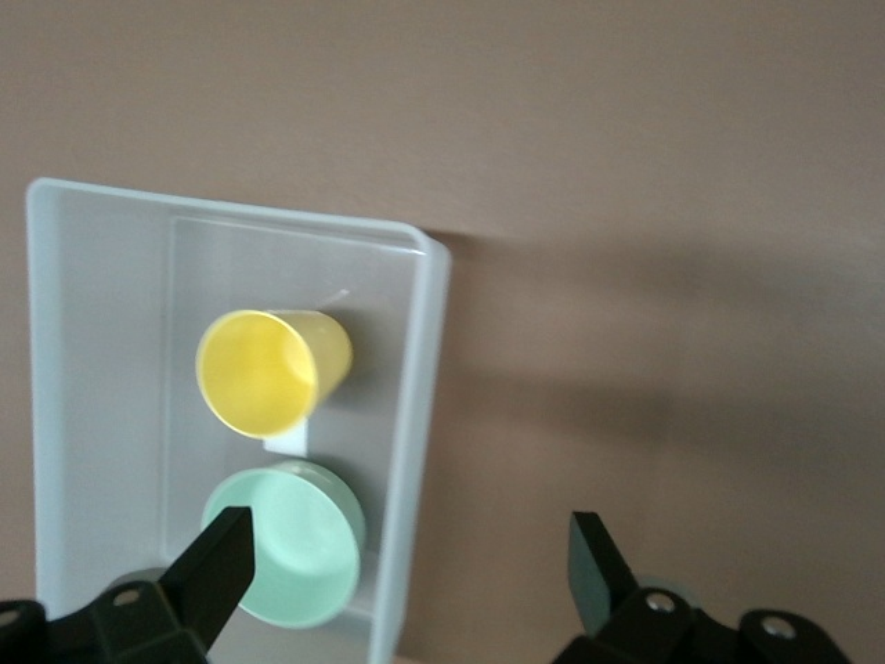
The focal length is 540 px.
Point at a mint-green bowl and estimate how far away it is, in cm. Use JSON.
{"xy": [284, 547], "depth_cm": 42.8}
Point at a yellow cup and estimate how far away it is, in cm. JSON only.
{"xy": [263, 371], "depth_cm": 36.5}
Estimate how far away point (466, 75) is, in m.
0.342
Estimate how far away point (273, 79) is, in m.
0.369
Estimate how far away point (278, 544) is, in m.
0.428
